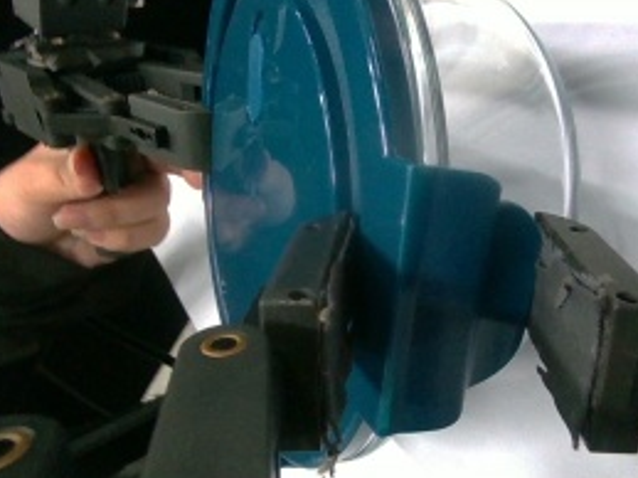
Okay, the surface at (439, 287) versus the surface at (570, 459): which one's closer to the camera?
The surface at (439, 287).
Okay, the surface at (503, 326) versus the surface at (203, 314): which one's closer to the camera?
The surface at (503, 326).
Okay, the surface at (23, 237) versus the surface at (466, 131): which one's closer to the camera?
The surface at (466, 131).
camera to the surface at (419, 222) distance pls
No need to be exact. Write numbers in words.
Eight centimetres.
